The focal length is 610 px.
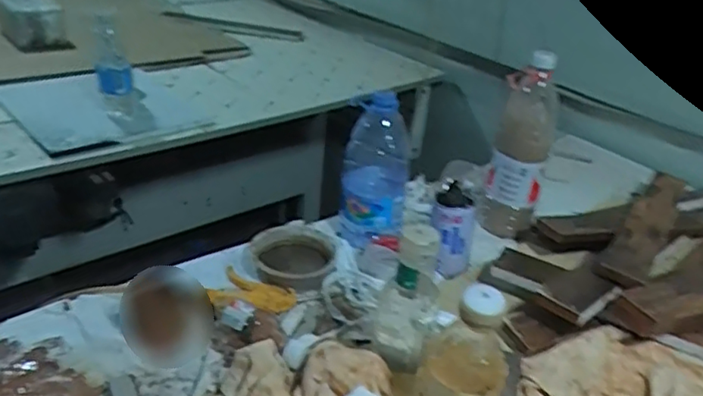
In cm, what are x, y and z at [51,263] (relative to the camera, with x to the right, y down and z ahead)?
(-82.4, 18.0, 166.8)

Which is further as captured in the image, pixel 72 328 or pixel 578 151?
pixel 578 151

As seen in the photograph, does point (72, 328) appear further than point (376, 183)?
No

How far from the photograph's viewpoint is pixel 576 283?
0.81m

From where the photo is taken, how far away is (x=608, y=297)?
78.1 centimetres

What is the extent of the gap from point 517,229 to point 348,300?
0.36m

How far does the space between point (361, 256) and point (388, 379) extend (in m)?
0.28

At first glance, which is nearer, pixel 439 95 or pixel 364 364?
pixel 364 364

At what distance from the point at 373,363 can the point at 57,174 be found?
0.81m

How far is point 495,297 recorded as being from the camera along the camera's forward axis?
543mm

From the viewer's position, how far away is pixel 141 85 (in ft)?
4.52

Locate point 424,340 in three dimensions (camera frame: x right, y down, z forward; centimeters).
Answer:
(8.0, 15.5, 66.0)

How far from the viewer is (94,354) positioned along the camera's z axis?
74.8 centimetres

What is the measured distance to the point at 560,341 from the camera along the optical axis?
2.496 ft

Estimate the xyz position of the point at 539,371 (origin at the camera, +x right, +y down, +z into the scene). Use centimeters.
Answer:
(23.1, 21.2, 74.3)

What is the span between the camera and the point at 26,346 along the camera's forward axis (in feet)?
2.49

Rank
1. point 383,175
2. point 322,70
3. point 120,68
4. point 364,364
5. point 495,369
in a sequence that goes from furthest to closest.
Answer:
1. point 322,70
2. point 120,68
3. point 383,175
4. point 364,364
5. point 495,369

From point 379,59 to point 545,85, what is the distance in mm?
736

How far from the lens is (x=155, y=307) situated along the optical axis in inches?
31.43

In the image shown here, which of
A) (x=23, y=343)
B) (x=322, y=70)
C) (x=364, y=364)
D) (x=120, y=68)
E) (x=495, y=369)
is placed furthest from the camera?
(x=322, y=70)

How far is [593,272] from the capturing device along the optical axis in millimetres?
822

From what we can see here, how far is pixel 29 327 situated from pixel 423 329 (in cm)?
51.2

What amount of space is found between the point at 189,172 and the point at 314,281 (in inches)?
36.44
